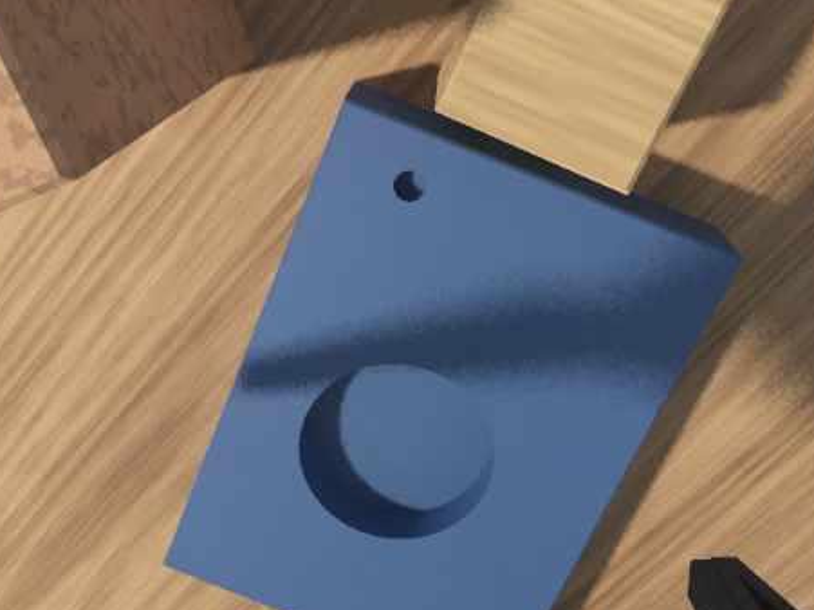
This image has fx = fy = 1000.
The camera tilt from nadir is 22°.
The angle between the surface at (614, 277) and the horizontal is 0°.
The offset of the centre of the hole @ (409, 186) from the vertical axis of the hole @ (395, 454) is 4 cm.
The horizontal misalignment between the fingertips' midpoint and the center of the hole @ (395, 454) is 1 cm.
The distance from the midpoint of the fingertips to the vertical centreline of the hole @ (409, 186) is 4 cm.
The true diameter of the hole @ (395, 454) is 3 cm.
